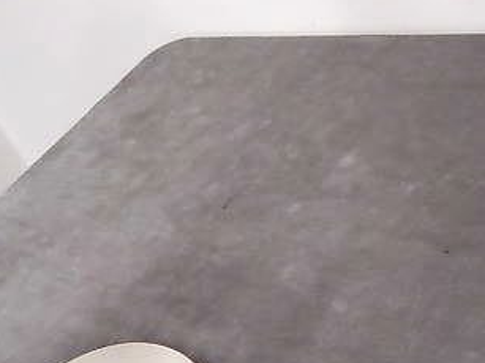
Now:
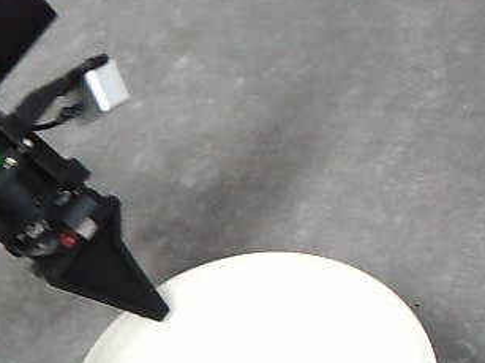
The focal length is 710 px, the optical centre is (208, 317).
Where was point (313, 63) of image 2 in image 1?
out of view
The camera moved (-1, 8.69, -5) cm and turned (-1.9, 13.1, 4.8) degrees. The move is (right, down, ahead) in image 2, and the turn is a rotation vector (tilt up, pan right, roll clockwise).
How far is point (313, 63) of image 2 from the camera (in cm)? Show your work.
In image 1: out of view, so can't triangulate
Estimated depth ≈ 66.4 cm
